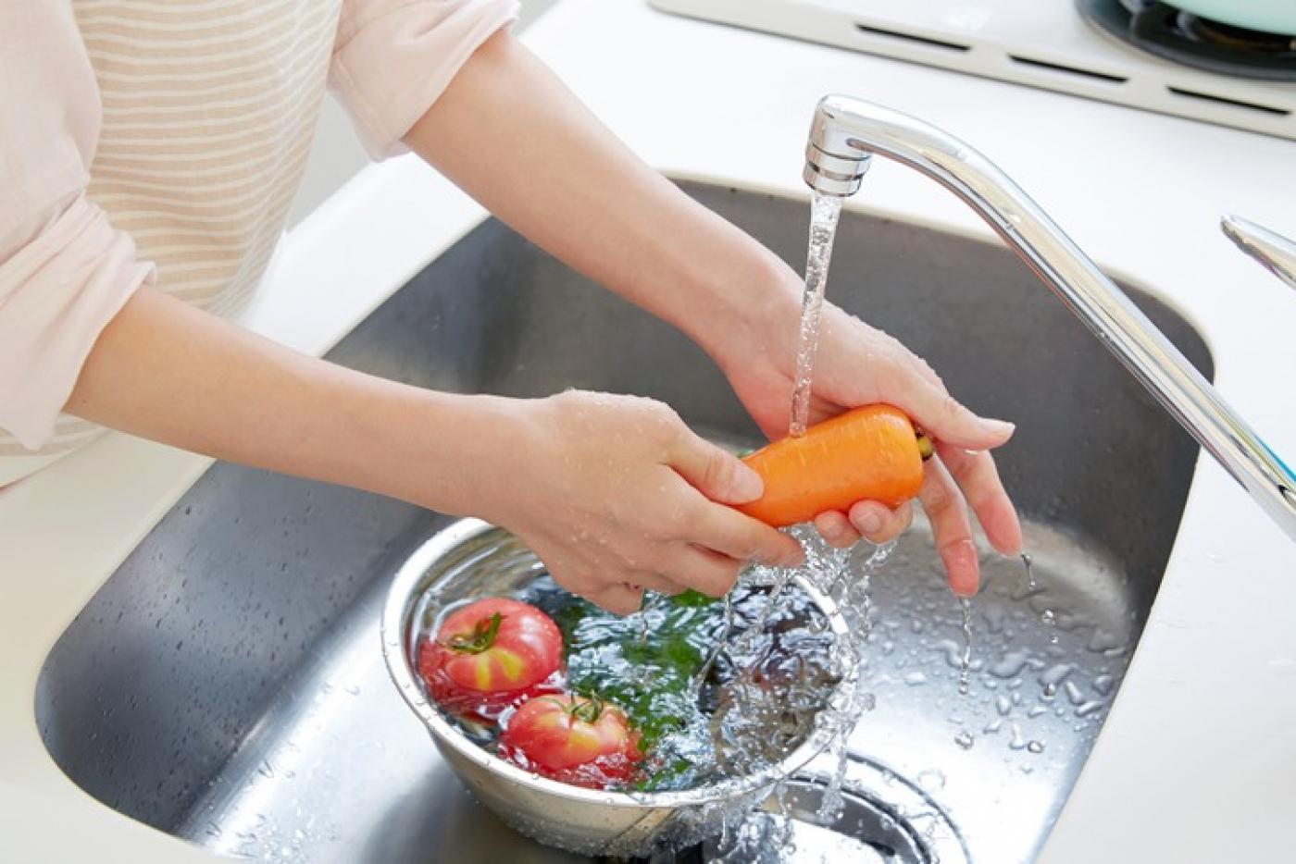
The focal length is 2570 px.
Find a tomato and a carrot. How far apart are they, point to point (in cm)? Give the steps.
Tomato: at (492, 657), depth ≈ 141.7 cm
Carrot: at (839, 466), depth ≈ 137.6 cm
Offset across the image ≈ 21.6 cm
Depth offset = 141.7 - 137.6 = 4.1 cm
Distance = √(offset across the image² + depth offset²) = √(21.6² + 4.1²) = 22.0 cm
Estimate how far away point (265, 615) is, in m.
1.495
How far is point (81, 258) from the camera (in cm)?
123.7
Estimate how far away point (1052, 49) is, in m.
1.805
